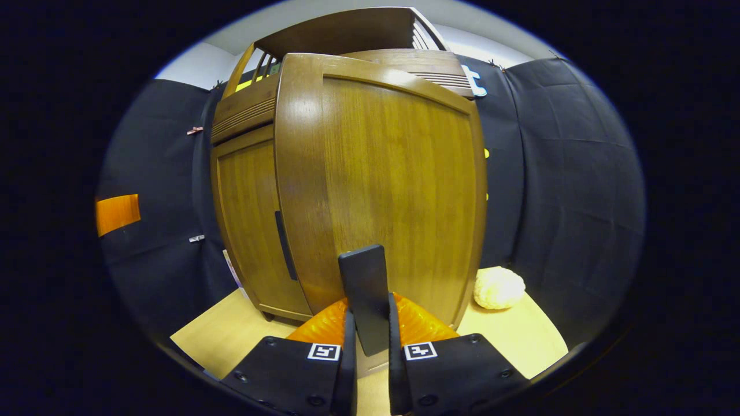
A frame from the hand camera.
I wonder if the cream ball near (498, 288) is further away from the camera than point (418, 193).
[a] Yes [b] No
a
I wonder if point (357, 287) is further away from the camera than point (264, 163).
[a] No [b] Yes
a
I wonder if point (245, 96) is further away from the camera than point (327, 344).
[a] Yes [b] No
a
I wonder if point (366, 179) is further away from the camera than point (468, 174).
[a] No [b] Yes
a
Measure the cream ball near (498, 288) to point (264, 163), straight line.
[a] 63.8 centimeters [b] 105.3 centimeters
a
